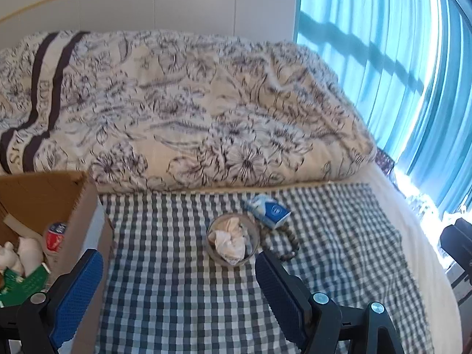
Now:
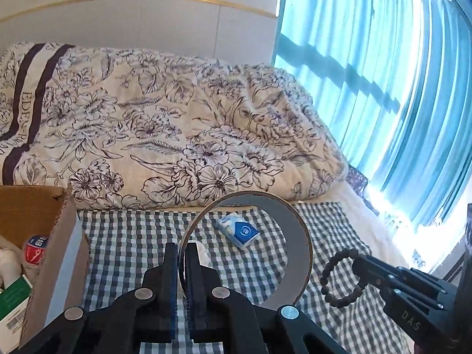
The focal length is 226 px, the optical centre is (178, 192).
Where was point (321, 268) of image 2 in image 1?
[352, 253]
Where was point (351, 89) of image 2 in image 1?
[375, 68]
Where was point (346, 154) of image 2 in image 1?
[373, 134]
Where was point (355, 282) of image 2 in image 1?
[385, 269]
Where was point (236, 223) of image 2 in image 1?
[266, 203]
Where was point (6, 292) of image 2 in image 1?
[26, 281]
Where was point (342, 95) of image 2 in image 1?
[366, 74]
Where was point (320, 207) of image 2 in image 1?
[350, 188]
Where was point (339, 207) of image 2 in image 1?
[368, 188]
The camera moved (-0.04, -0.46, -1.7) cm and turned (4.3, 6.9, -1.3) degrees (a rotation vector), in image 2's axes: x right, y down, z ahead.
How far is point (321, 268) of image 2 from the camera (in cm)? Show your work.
Match in image 1: (352, 253)
Lens distortion: too large to triangulate
Depth: about 35.4 cm
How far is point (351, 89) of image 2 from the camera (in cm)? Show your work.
Match in image 1: (375, 68)
Lens distortion: too large to triangulate
Depth: about 114.4 cm
